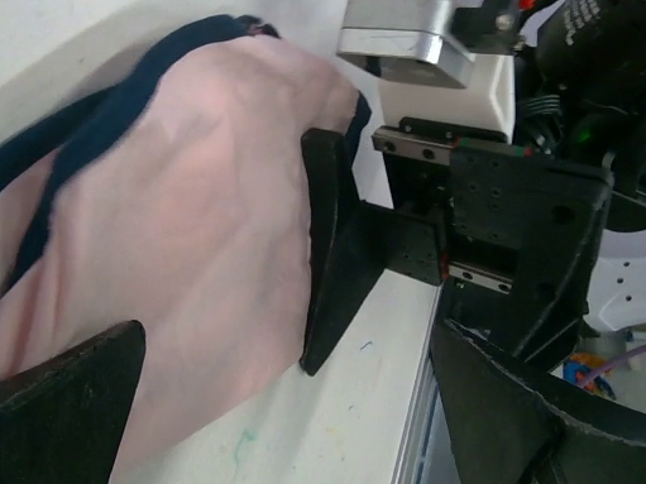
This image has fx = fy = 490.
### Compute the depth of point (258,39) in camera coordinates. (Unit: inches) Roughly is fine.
Point (258,39) appears at a camera distance of 8 inches.

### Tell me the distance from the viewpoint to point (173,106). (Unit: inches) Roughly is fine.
In camera coordinates, point (173,106) has a depth of 6 inches.

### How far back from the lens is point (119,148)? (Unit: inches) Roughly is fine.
Along the camera's viewing axis, point (119,148) is 6 inches out.

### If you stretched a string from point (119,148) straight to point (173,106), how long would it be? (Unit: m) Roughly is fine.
Going straight from point (119,148) to point (173,106) covers 0.03 metres.

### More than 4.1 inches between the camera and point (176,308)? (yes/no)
yes

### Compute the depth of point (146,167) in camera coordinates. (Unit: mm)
Looking through the camera, point (146,167) is about 152 millimetres away.

